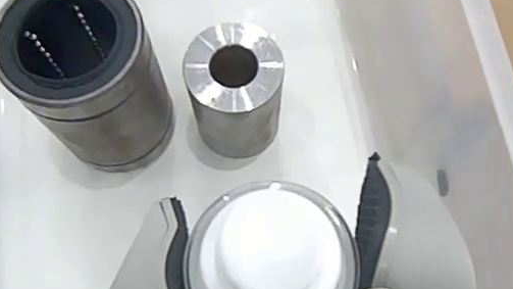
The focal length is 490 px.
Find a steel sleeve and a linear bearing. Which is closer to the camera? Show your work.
Steel sleeve: at (234, 91), depth ≈ 18.3 cm
Linear bearing: at (82, 86), depth ≈ 16.0 cm
Comparison: 16.0 < 18.3
Closer: linear bearing
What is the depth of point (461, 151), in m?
0.159
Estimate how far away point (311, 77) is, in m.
0.243
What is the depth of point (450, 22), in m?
0.153
